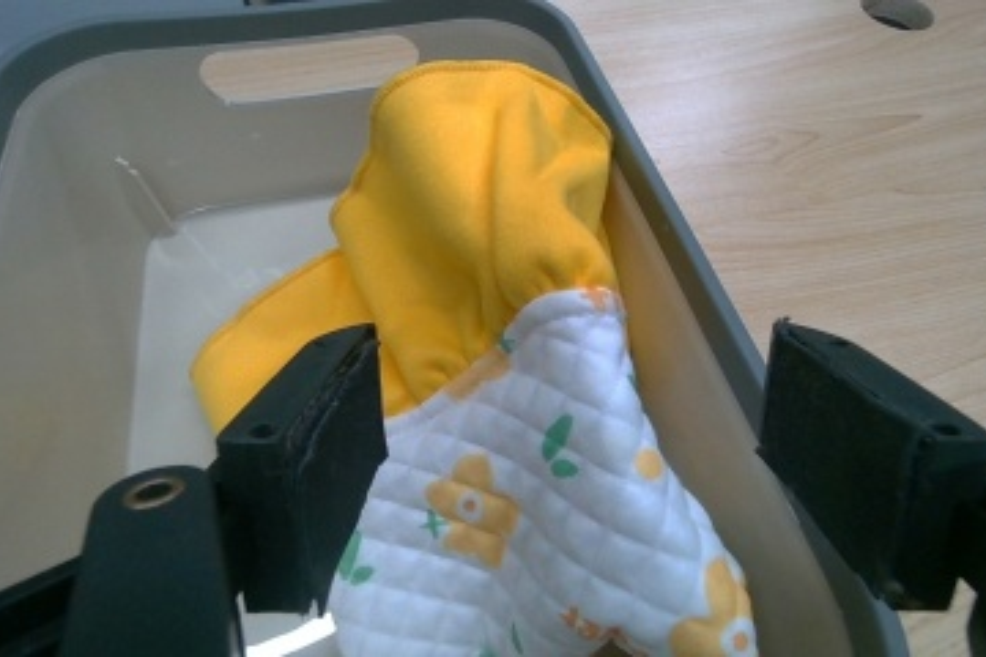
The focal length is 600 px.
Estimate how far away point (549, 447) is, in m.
0.141
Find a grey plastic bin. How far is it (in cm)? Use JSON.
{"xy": [135, 195], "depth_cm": 24.4}
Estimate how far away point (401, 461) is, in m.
0.171
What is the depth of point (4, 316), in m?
0.164
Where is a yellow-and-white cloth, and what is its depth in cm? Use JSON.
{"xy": [535, 548], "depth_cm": 14.5}
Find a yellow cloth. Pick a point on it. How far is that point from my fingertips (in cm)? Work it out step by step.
Where the fingertips would meet: at (563, 368), depth ≈ 11.4 cm
Yellow cloth: at (466, 214), depth ≈ 15.2 cm
Forward = object depth - fingertip depth = 15.2 - 11.4 = 3.8 cm
Right of the fingertips ≈ -2.1 cm
Down from the fingertips ≈ -3.7 cm
Straight-line distance = √(forward² + right² + down²) = √(3.8² + (-2.1)² + (-3.7)²) = 5.7 cm
